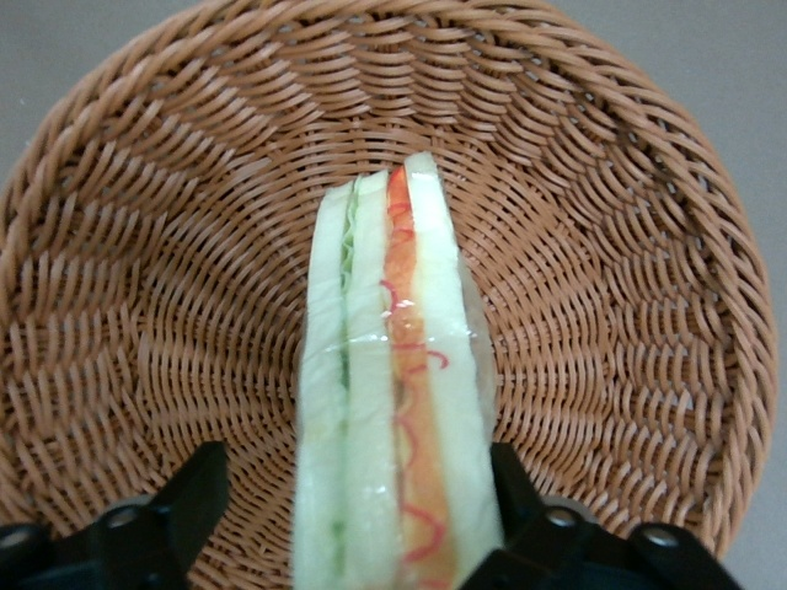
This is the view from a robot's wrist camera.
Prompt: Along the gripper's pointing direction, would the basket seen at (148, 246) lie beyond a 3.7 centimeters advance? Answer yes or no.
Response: yes

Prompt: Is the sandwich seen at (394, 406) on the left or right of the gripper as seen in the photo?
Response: Confirmed: right.

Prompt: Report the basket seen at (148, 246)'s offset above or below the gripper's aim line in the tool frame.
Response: It's 68 millimeters up in the gripper's frame.

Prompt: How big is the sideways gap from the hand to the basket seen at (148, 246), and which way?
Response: Should be 95 millimeters to the left.

